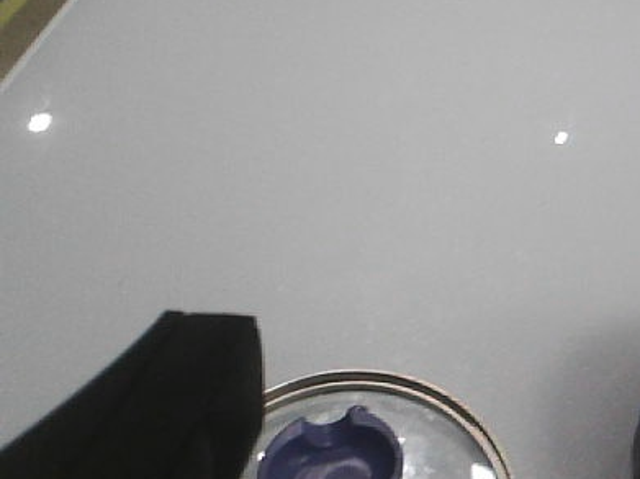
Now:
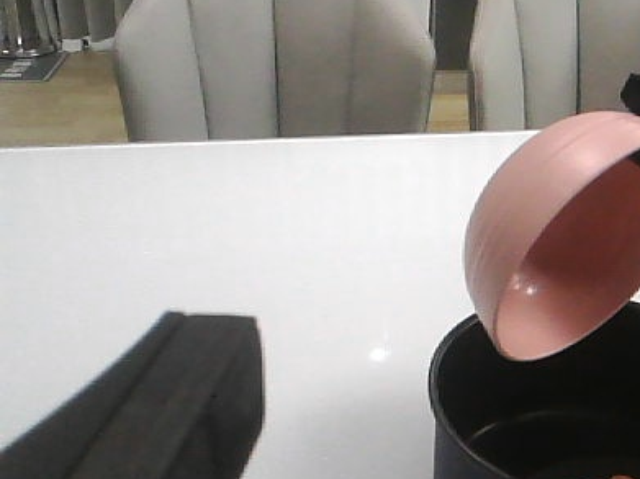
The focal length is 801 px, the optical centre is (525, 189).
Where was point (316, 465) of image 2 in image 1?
[530, 383]
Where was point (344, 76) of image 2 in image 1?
out of view
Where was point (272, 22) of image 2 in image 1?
out of view
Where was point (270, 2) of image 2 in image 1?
out of view
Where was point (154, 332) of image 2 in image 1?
on the gripper
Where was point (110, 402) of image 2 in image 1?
on the gripper
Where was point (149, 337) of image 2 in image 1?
on the gripper
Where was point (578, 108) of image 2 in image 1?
out of view
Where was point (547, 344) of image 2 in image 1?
out of view
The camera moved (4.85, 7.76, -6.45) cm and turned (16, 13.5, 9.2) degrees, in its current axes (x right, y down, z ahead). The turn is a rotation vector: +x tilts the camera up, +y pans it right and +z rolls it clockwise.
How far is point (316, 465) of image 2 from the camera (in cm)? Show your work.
Match in image 1: (530, 383)
Lens distortion: small
Without the rotation = (530, 383) rotated by (-16, -13.5, -9.2) degrees = (382, 665)
Parallax in y = 665 - 465 = 200 px
Pixels from centre = 665 - 189 = 476 px
Depth = (focal length · move down - pixels from centre · move ahead) / parallax = (801 · 7.76 - 476 · (-6.45)) / 200 = (6215.76 - (-3070.2)) / 200 = 9285.96 / 200 = 46.4 cm
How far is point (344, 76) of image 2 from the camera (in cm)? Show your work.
Match in image 1: out of view, so can't triangulate
Depth by eye ≈ 135.3 cm
